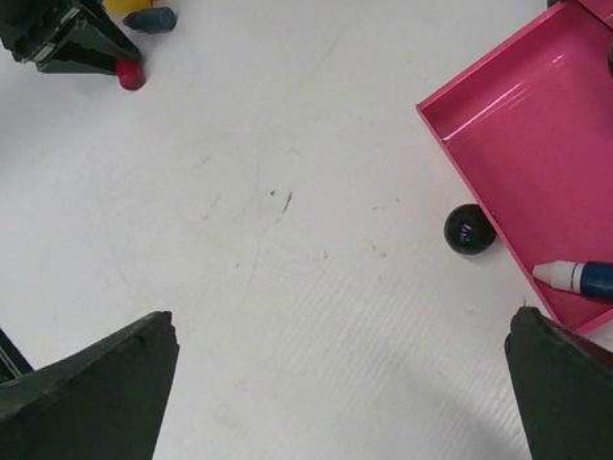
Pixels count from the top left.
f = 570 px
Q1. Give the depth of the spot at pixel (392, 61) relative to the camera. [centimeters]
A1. 42.7 centimeters

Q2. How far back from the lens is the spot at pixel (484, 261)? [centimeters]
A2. 34.3 centimeters

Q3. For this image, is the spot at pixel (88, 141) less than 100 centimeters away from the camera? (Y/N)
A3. Y

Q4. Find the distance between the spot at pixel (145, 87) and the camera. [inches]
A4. 21.7 inches

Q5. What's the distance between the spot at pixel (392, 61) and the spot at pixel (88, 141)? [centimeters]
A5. 30.5 centimeters

